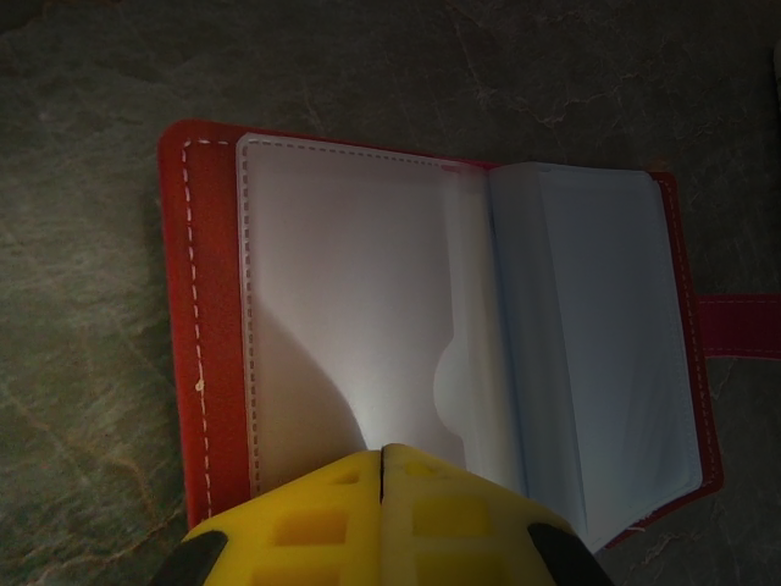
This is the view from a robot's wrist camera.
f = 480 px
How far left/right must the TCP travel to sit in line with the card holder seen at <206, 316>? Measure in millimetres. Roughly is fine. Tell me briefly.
Close to 30 millimetres left.

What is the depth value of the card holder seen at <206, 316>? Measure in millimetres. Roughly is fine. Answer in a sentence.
Its depth is about 77 millimetres.

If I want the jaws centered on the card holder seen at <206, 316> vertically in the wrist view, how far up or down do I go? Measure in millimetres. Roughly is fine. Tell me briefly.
Estimate: 35 millimetres up.

